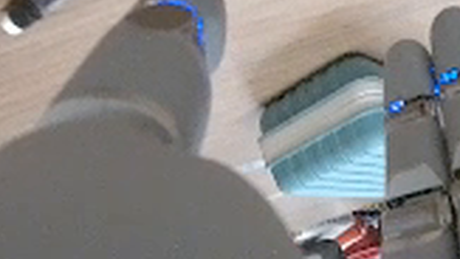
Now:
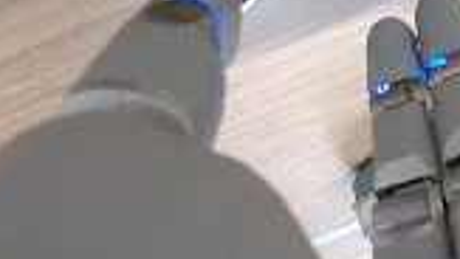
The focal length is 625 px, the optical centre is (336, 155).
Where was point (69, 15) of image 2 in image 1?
out of view
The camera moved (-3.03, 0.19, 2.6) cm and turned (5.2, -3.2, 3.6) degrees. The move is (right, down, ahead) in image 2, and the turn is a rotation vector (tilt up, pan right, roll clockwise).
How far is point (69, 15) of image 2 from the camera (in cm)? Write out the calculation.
In image 1: out of view, so can't triangulate
Estimated depth ≈ 15.0 cm
